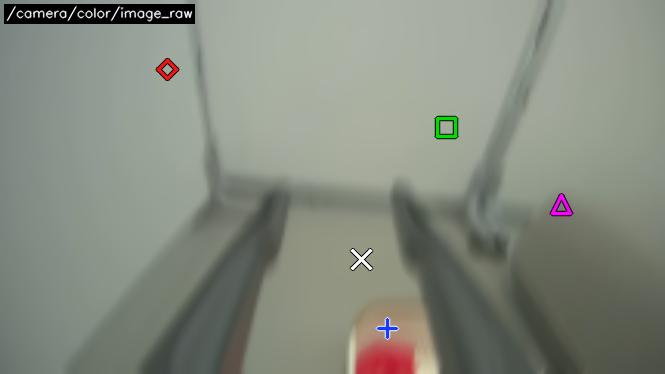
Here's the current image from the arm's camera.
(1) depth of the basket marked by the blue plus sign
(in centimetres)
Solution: Approximately 49.1 centimetres.
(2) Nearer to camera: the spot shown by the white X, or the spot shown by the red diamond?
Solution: The spot shown by the red diamond.
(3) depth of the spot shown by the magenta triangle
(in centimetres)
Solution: Approximately 56.6 centimetres.
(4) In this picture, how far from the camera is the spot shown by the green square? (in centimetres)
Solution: Approximately 84.1 centimetres.
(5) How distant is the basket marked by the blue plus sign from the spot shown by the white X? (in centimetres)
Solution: Approximately 28.7 centimetres.
